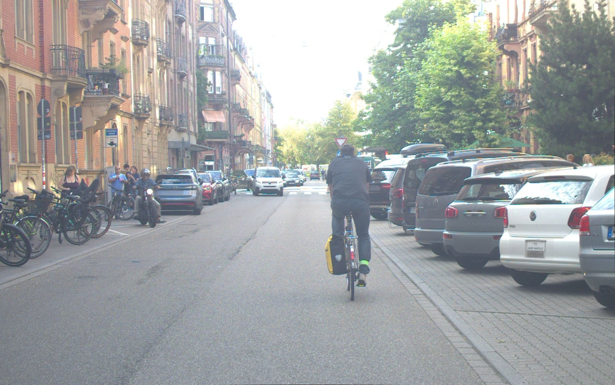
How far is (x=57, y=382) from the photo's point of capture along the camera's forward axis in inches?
311

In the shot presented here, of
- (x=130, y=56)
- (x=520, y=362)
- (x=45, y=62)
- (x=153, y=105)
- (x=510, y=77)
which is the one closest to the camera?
(x=520, y=362)

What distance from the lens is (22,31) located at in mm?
31053

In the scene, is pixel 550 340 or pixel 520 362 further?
pixel 550 340

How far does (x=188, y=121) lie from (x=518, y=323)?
2319 inches

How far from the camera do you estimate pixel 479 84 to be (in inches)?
2192

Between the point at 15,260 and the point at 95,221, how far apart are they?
17.8ft

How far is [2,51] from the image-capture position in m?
28.8

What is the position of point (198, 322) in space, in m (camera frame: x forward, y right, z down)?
(10.98, -1.07, 1.33)

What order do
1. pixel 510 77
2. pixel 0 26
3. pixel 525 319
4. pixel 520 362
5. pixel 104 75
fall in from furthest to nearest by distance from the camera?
pixel 510 77 → pixel 104 75 → pixel 0 26 → pixel 525 319 → pixel 520 362

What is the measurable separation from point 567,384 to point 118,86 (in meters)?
34.0

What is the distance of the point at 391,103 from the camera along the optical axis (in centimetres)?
7473

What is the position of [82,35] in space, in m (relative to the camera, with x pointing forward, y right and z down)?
(38.30, -7.79, -5.30)

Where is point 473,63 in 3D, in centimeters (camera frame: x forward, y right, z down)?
(5433, 834, -613)

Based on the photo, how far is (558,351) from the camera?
902 cm

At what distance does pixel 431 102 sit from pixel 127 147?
1929 cm

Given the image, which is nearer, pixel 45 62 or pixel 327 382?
pixel 327 382

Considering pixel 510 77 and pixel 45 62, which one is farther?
pixel 510 77

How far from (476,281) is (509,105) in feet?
138

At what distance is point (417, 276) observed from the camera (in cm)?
1568

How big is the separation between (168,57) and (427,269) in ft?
148

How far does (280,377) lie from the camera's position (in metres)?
8.04

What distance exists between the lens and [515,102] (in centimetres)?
6086
